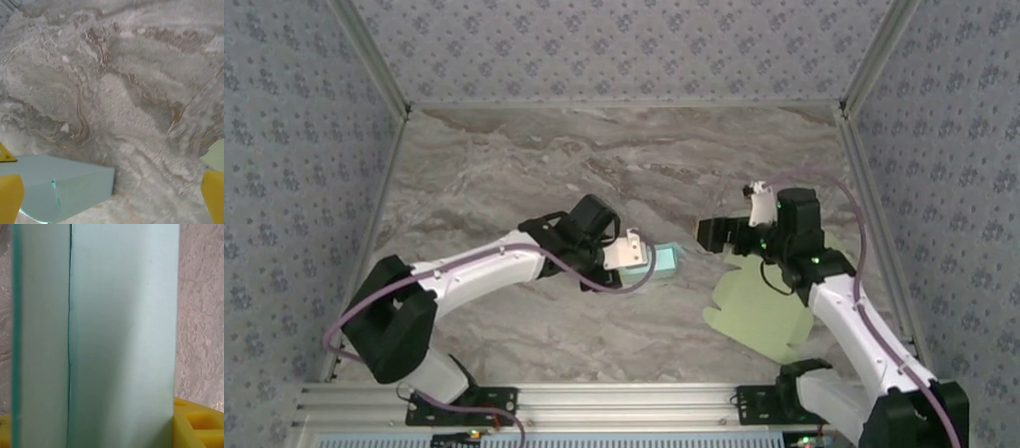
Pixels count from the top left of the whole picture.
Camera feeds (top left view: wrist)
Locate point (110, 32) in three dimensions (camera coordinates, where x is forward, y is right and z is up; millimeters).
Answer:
(389, -3, 170)

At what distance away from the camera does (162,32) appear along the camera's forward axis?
32.2cm

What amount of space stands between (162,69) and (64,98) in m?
0.200

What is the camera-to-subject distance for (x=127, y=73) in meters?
0.324

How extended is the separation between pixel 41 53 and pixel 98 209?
41.7 cm

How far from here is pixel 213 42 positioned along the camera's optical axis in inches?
10.62

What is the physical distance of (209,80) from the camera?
25.1cm

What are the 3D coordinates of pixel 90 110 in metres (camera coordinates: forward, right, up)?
(0.330, -0.038, 0.002)

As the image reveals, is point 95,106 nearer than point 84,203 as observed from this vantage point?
No

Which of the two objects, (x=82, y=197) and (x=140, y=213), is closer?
(x=82, y=197)

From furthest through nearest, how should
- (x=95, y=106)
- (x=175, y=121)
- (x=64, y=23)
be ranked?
(x=64, y=23)
(x=95, y=106)
(x=175, y=121)

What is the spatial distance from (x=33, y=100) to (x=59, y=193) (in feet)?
1.008

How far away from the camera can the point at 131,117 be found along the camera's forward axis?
0.286 m

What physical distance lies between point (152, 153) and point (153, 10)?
27.9 cm

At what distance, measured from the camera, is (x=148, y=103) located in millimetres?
281

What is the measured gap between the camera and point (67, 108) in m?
0.360

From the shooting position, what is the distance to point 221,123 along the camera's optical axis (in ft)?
0.733

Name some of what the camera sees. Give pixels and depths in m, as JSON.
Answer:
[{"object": "box", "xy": [70, 184], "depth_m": 0.177}]
